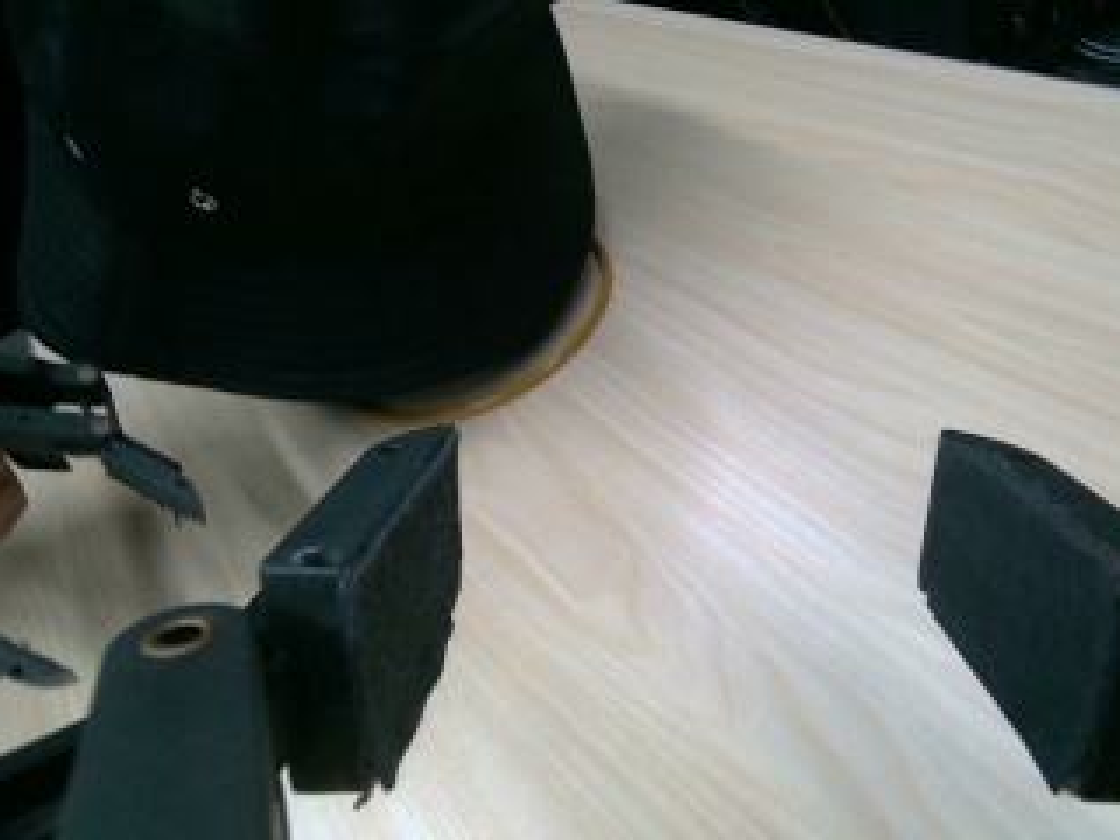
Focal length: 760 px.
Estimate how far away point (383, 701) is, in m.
0.073
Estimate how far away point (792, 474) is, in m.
0.287
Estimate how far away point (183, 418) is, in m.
0.420
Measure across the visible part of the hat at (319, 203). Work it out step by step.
True span ≈ 22.9 cm
Opposite edges: (26, 203), (593, 203)
Span in the image = 593 − 26 = 567 px
